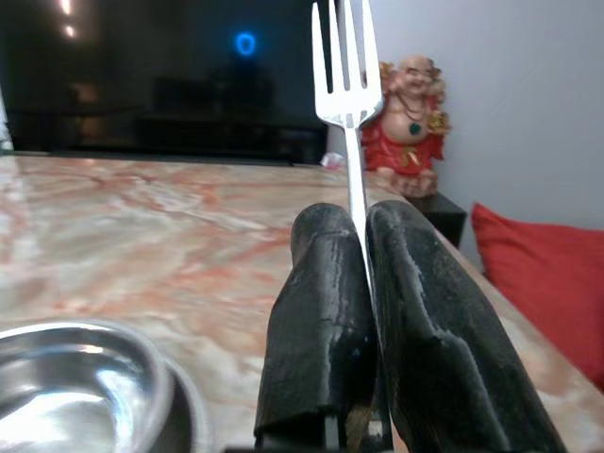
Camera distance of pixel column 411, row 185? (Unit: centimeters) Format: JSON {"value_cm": 126.1}
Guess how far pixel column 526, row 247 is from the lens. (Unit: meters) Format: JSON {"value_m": 0.818}
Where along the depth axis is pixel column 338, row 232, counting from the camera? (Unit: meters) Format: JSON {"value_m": 0.082}
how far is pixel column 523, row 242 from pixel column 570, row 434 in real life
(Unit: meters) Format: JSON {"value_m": 0.651}
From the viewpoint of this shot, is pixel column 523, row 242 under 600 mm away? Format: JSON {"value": false}
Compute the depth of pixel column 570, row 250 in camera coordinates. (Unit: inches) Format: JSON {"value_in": 32.0}
